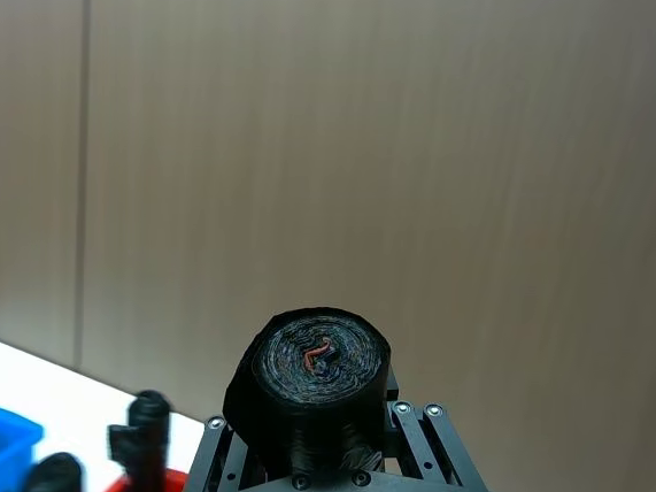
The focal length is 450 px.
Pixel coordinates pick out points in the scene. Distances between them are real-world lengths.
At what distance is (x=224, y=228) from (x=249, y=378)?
0.445m

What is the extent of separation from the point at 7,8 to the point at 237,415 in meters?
0.746

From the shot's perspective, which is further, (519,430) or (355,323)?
(519,430)

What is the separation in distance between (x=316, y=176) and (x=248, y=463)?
39.4 cm

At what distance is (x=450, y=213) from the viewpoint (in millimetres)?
453

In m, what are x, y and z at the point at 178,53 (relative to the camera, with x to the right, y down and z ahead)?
(-0.180, -0.232, 0.532)

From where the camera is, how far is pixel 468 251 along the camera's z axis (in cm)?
45.4

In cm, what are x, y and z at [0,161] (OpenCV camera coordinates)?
(-49.9, -12.9, 66.3)

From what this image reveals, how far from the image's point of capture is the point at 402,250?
478 mm

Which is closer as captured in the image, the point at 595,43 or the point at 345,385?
the point at 345,385

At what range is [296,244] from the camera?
52.0 centimetres

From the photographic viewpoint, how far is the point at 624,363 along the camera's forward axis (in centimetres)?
42.1

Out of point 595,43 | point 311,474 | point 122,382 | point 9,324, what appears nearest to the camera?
point 311,474

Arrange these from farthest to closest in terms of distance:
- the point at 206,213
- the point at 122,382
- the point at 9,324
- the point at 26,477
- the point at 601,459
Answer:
the point at 9,324 > the point at 122,382 > the point at 206,213 > the point at 601,459 > the point at 26,477

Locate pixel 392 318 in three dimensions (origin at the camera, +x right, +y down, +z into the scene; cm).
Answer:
(6.9, 7.9, 49.6)

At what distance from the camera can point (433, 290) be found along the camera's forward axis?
47.4 cm

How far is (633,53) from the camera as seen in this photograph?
1.230 feet

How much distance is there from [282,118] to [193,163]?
0.434 feet

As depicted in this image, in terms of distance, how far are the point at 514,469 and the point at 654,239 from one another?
0.875 ft

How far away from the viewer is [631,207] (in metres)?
0.395

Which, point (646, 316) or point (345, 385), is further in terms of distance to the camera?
point (646, 316)

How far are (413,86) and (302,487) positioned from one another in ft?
1.332

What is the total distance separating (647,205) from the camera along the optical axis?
0.391 m
